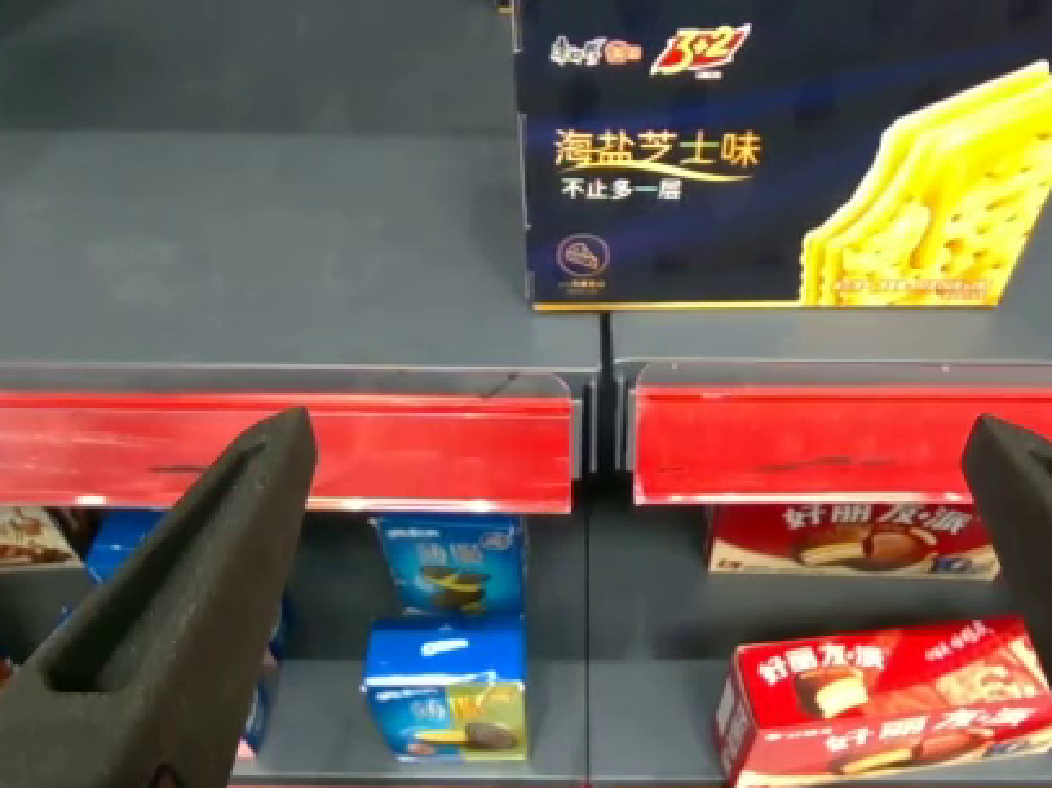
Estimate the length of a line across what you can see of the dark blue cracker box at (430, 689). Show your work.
Real size: about 9.8 cm
Edge pixels: (363, 691), (523, 687)
Size in the image = sqrt((523 - 363)^2 + (691 - 687)^2) = 160 px
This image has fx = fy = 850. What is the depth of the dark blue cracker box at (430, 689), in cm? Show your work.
Distance = focal length * real size / size in the image = 850 * 9.8 / 160 = 52.1 cm
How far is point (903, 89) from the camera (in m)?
0.220
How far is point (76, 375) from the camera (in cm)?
26.9
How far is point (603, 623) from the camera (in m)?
0.668
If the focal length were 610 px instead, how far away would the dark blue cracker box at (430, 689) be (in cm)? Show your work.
Distance = focal length * real size / size in the image = 610 * 9.8 / 160 = 37.4 cm
